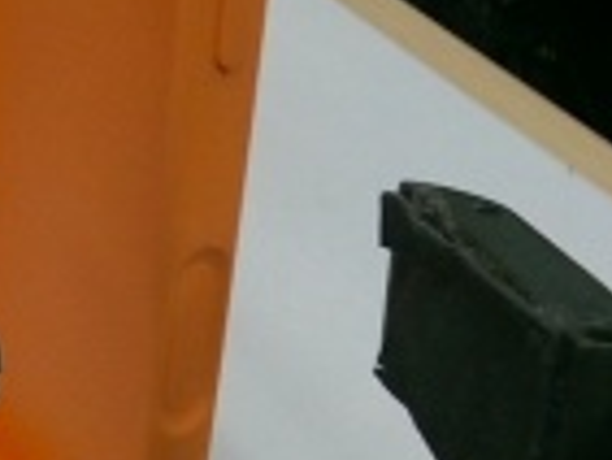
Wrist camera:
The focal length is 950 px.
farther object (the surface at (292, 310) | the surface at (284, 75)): The surface at (284, 75).
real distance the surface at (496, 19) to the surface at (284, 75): 1733 mm.
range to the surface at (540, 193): 421 mm.
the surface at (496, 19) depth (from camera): 2063 mm.
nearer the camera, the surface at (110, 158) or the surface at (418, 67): The surface at (110, 158).
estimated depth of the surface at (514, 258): 92 mm.
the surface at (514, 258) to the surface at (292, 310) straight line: 211 mm.
